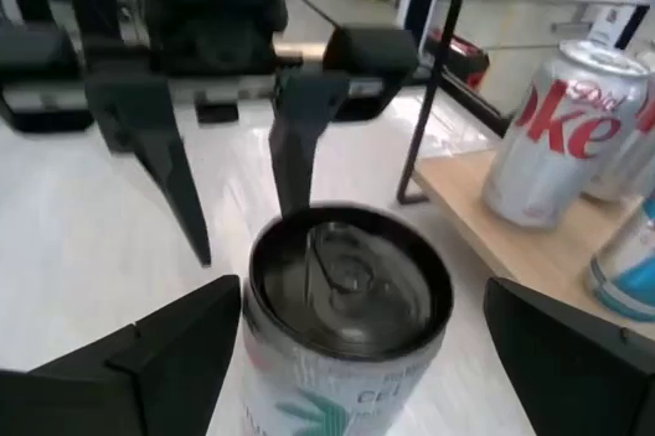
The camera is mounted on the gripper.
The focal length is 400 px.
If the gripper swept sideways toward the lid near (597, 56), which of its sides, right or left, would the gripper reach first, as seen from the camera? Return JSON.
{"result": "left"}
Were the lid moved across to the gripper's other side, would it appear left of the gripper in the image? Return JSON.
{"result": "yes"}
